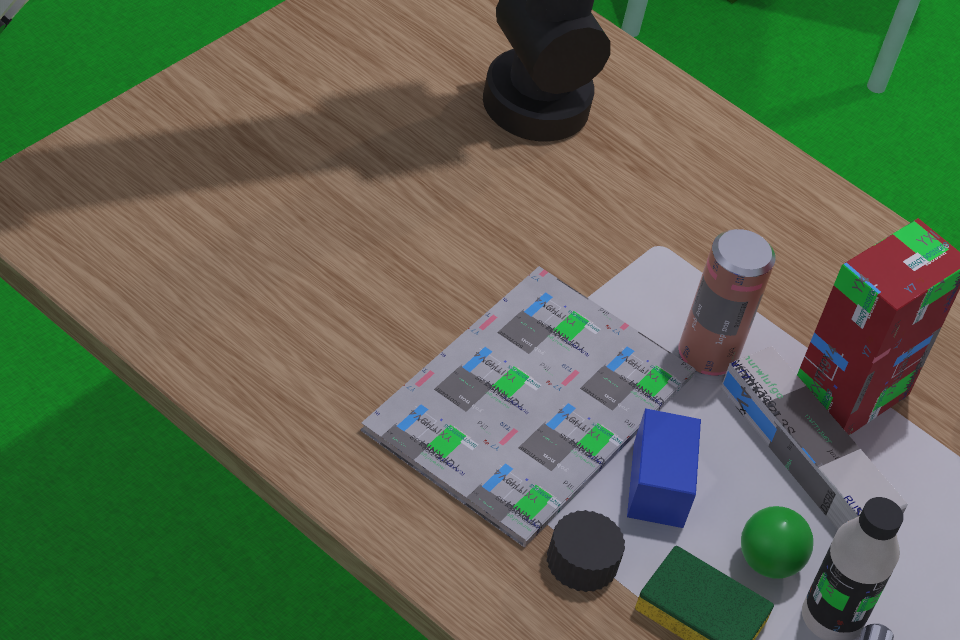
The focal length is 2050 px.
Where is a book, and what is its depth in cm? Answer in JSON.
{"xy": [528, 404], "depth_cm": 169.5}
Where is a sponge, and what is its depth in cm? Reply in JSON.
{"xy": [701, 601], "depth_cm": 157.1}
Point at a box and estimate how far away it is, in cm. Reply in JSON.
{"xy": [805, 436], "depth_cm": 168.3}
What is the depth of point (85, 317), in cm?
170.0
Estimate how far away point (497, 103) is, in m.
1.913
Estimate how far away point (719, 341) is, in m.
1.722
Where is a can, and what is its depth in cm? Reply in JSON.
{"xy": [726, 301], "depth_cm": 168.7}
